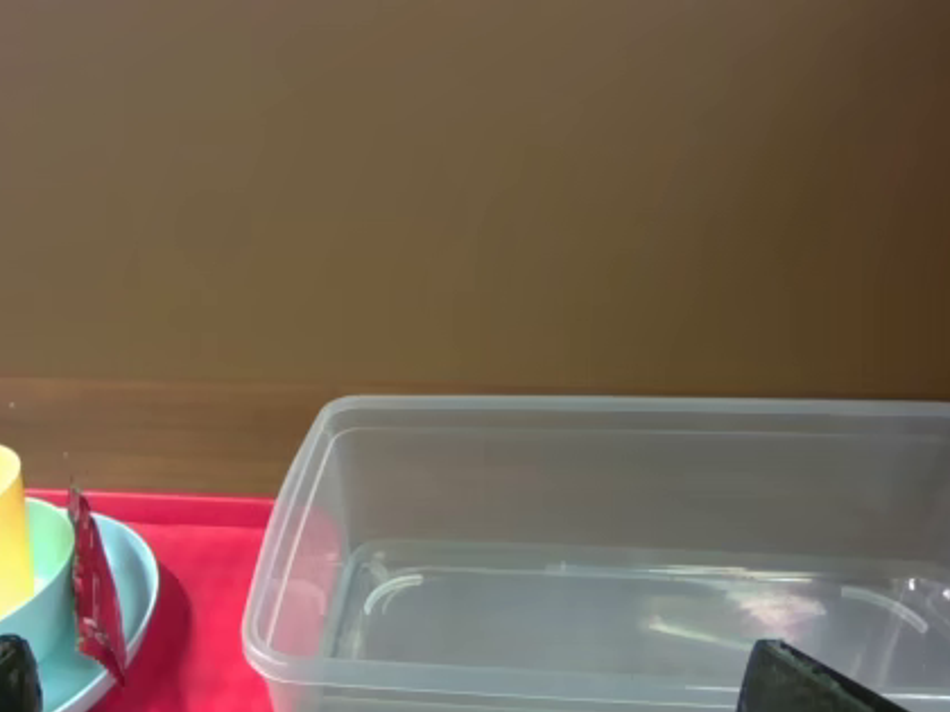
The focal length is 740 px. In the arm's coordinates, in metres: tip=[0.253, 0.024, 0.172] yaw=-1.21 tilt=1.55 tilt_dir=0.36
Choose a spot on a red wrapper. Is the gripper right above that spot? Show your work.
Red wrapper: at (91, 593)
Spot straight below the gripper: below the picture
Offset right in the picture ~ -0.130 m
Offset up in the picture ~ 0.174 m
Picture right, in the arm's axes = (cos(yaw), sin(yaw)) = (cos(-1.21), sin(-1.21)) = (0.353, -0.936)
Picture up, in the arm's axes = (-sin(yaw), cos(yaw)) = (0.936, 0.353)
Move = offset right * picture right + offset up * picture up = -0.130 * (0.353, -0.936) + 0.174 * (0.936, 0.353) = (0.117, 0.183) m
Target = tip + move = (0.253, 0.024) + (0.117, 0.183) = (0.370, 0.207) m
Length of the move = sqrt(0.117**2 + 0.183**2) = 0.217 m
Lined up (within 0.02 m)? 0.217 >= 0.02, so no
